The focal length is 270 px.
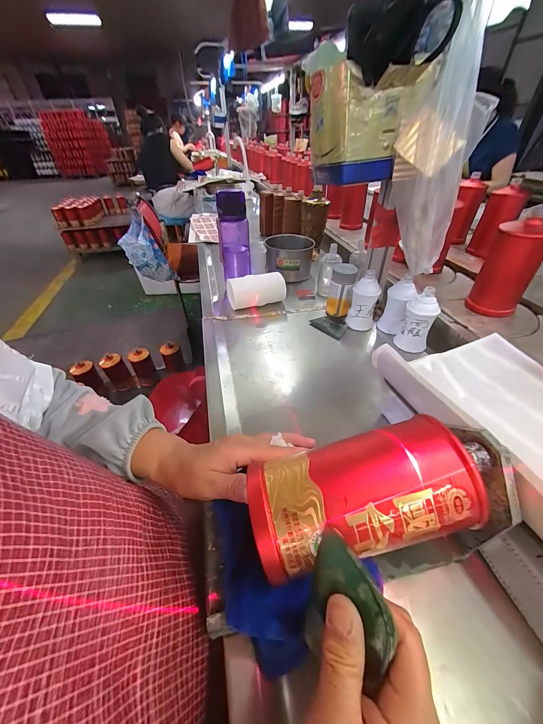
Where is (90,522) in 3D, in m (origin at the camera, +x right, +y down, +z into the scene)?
(-0.128, 0.114, 0.191)

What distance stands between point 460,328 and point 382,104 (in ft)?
1.270

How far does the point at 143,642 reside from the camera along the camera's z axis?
0.652 feet

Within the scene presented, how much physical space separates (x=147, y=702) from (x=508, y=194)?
1127 mm

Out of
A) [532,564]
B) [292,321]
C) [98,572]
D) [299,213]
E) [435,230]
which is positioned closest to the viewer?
[98,572]

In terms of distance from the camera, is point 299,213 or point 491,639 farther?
point 299,213

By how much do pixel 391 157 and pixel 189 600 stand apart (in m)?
0.608

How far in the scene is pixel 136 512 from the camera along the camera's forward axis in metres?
0.241

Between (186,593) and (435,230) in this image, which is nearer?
(186,593)

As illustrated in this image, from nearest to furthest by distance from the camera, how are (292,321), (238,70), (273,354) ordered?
(273,354), (292,321), (238,70)

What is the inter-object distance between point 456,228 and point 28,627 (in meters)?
1.151

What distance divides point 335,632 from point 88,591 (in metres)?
0.154

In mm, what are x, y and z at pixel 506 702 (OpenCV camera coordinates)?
(175, 253, 201)

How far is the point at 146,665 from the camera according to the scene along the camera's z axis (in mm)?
196

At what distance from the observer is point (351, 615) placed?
15.6cm

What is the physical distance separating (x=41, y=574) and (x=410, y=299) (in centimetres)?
58.3

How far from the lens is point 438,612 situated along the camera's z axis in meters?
0.240

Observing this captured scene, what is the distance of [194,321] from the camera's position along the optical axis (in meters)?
1.882

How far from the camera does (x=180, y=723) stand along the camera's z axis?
0.197 m

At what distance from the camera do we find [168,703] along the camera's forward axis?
19.7cm

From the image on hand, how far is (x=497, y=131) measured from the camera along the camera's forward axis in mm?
1470

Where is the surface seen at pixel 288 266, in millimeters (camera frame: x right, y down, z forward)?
(45, -254, 718)
